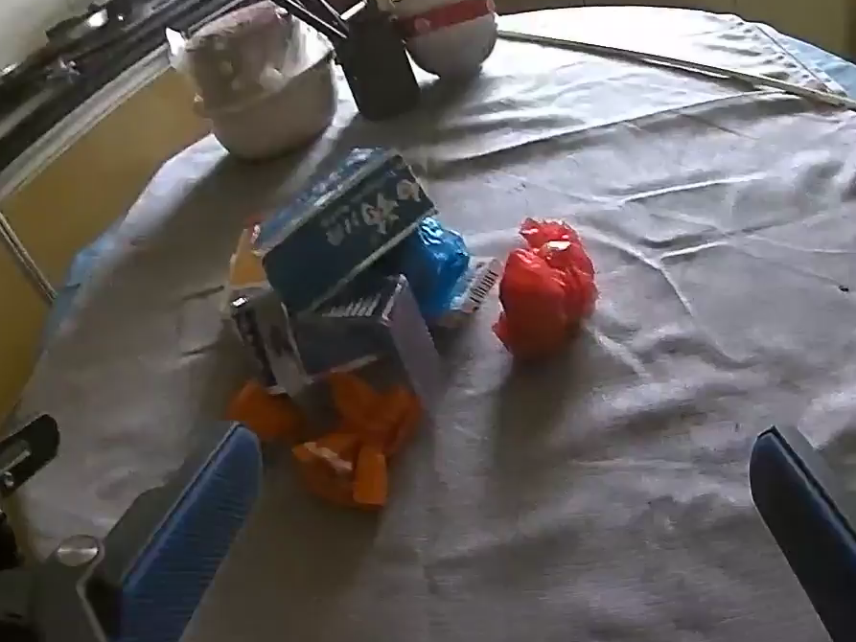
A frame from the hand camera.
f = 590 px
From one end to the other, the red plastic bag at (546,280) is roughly 8.2 centimetres.
